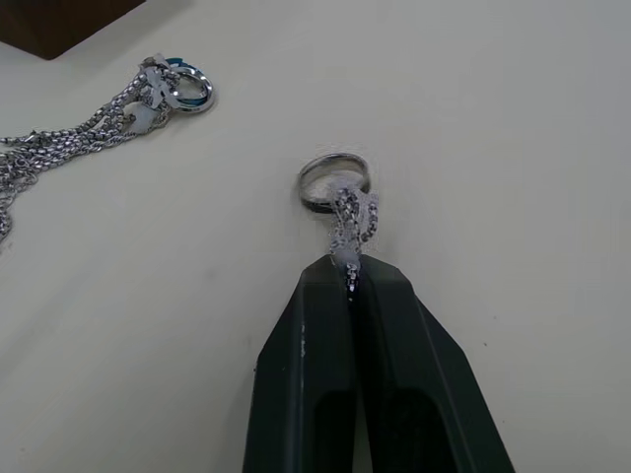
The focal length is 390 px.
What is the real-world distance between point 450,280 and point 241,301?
0.174 ft

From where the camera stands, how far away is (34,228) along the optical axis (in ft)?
0.355

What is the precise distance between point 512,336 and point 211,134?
0.108m

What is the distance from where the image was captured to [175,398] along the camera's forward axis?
0.273 feet

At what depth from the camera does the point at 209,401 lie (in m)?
0.083

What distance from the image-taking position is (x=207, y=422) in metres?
0.080

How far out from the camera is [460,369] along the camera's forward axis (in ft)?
0.211

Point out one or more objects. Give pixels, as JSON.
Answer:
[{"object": "ring-ended chain", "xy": [337, 187]}]

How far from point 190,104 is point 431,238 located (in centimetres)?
9.2

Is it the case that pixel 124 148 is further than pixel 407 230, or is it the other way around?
pixel 124 148

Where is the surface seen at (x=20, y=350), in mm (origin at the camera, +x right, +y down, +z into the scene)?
(-69, 27, 89)

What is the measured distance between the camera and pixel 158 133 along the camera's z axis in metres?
0.130

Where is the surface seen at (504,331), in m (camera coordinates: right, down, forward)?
(0.046, 0.023, 0.092)

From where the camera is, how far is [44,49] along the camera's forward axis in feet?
0.489

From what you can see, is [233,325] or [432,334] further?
[233,325]

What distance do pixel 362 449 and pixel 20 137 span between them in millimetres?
136

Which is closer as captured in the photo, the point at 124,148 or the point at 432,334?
the point at 432,334

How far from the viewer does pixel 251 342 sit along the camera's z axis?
3.54 inches
